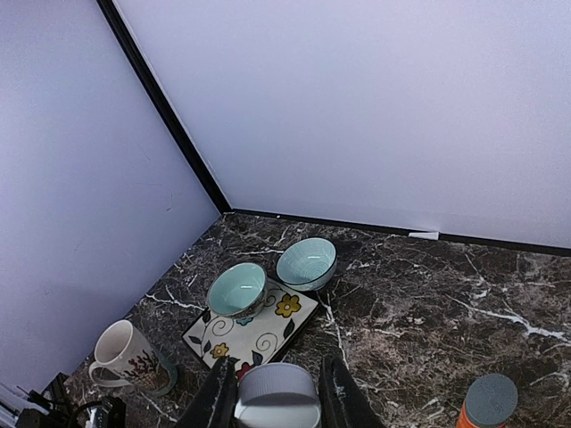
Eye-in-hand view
Q: please estimate depth for the spot at pixel (198,297)
Roughly is fine. Don't use digits.
A: sixty-six centimetres
Q: is the spot at pixel (472,245) nearer to camera compared to the spot at pixel (505,349)
Reply YES or NO.
A: NO
Q: From the camera, how far is the spot at pixel (252,236)? Roughly is fine. Don't use digits.
A: seventy-seven centimetres
Q: What's the depth of the spot at pixel (262,134) in this frame? Roughly is fine. Don't use digits.
A: sixty-six centimetres
Q: Say whether the spot at pixel (59,348) sits closer to the lens than the spot at pixel (533,289) does. Reply YES or NO.
A: NO
Q: I want to know how far the spot at pixel (59,348) is from the spot at pixel (472,245). Roughly is fine. Don't use digits.
A: ninety-nine centimetres
Q: I need the actual distance from the spot at pixel (533,289) to the spot at pixel (198,297), not the on-screen one. Roughly is fine. Don't use digits.
A: sixty-five centimetres
